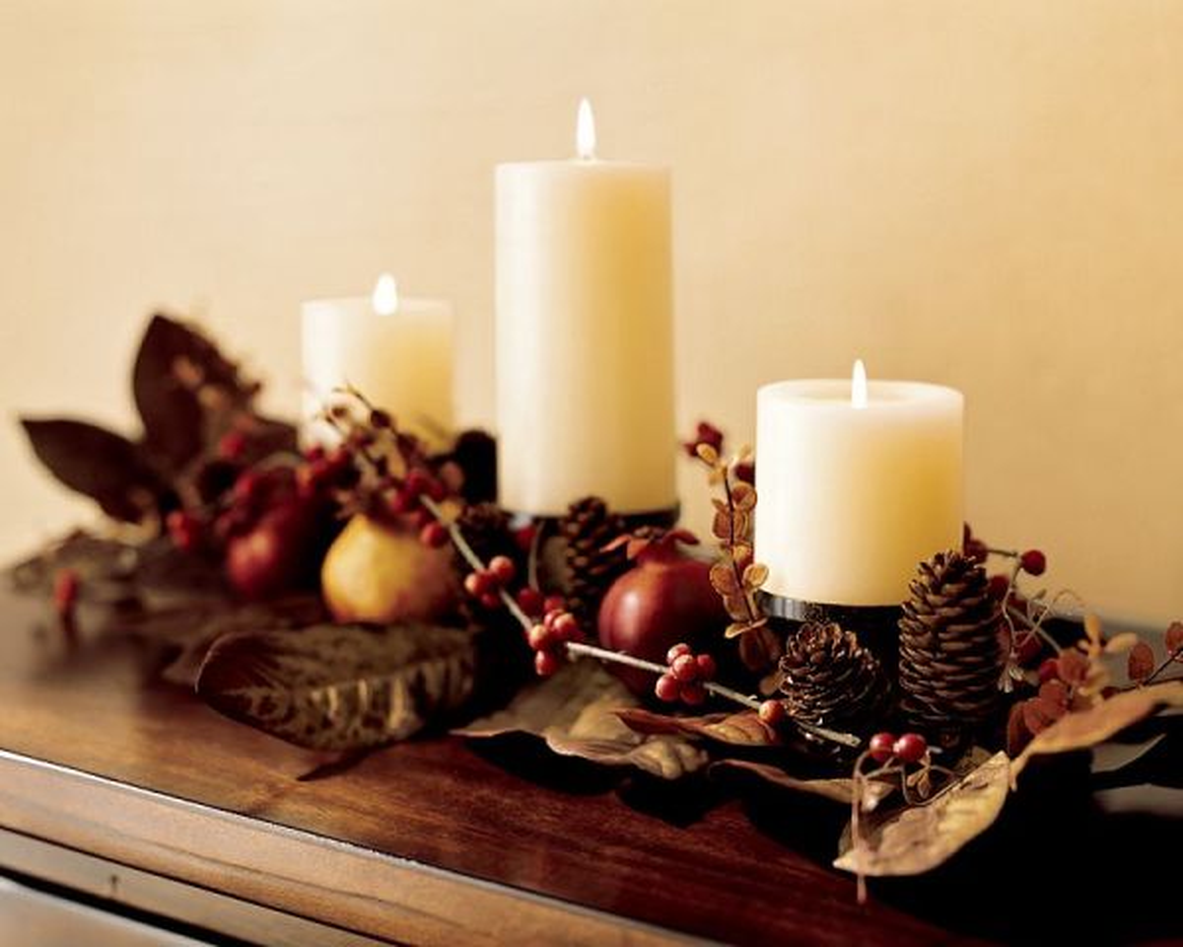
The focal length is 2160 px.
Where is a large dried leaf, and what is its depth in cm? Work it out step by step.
Location: (340, 681)
Endpoints: (198, 685), (474, 677)
Apparent size = sqrt((474 - 198)**2 + (685 - 677)**2) = 276 px
Real size ~ 11.1 cm
Distance = focal length * real size / apparent size = 2160 * 11.1 / 276 = 86.9 cm
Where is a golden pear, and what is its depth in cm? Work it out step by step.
Location: (387, 575)
Endpoints: (324, 563), (458, 588)
Apparent size = sqrt((458 - 324)**2 + (588 - 563)**2) = 136 px
Real size ~ 6.0 cm
Distance = focal length * real size / apparent size = 2160 * 6.0 / 136 = 95.3 cm
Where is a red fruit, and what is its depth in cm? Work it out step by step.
Location: (659, 610)
Endpoints: (614, 671), (696, 559)
Apparent size = sqrt((696 - 614)**2 + (671 - 559)**2) = 139 px
Real size ~ 5.5 cm
Distance = focal length * real size / apparent size = 2160 * 5.5 / 139 = 85.5 cm
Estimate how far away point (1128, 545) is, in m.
1.027
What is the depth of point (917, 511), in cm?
80.3
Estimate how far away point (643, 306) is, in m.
0.934
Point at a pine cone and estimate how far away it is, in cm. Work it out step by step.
Location: (949, 650)
Endpoints: (949, 742), (951, 551)
Apparent size = sqrt((951 - 949)**2 + (742 - 551)**2) = 191 px
Real size ~ 6.8 cm
Distance = focal length * real size / apparent size = 2160 * 6.8 / 191 = 76.9 cm
